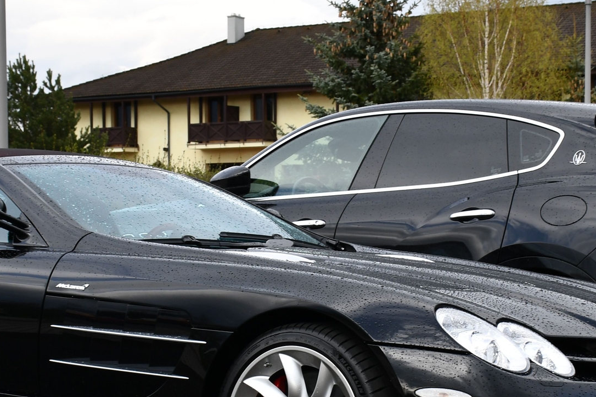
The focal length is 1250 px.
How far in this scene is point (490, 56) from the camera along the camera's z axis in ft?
133

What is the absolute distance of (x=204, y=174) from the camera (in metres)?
44.7

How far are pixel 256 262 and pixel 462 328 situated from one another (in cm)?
82

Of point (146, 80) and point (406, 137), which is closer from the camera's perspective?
point (406, 137)

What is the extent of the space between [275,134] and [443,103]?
43.5m

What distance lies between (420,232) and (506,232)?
1.59ft

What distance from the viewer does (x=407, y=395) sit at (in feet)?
12.3

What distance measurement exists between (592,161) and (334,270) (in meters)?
1.97

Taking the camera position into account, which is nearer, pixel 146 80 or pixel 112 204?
pixel 112 204

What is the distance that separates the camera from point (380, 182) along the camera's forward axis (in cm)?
640

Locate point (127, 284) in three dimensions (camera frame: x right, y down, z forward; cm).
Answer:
(-59, 30, 432)

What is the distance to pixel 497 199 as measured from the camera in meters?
5.83

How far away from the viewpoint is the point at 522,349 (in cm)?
378

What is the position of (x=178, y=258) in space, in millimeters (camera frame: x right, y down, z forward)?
(-418, 210, 4372)

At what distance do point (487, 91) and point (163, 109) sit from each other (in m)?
19.6

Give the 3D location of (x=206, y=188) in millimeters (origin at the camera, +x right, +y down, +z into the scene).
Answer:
(-403, -42, 5548)

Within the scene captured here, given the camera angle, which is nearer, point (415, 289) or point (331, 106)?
point (415, 289)

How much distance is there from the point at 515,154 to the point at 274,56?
48.8 m

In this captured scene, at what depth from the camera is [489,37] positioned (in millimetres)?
40203

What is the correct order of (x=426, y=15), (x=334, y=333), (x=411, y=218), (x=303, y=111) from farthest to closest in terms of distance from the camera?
(x=303, y=111) > (x=426, y=15) > (x=411, y=218) > (x=334, y=333)

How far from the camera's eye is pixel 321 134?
689cm

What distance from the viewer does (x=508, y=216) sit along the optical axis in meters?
5.74

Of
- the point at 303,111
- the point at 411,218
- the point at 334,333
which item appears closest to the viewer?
the point at 334,333
